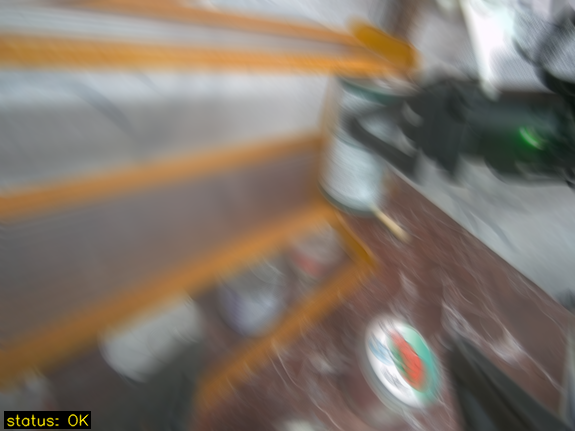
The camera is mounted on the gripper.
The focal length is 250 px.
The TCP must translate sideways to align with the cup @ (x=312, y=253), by 0.5 in to the left.
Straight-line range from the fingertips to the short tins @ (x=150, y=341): 8.4 in.
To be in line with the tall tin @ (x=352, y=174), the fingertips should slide 1.2 in to the right.
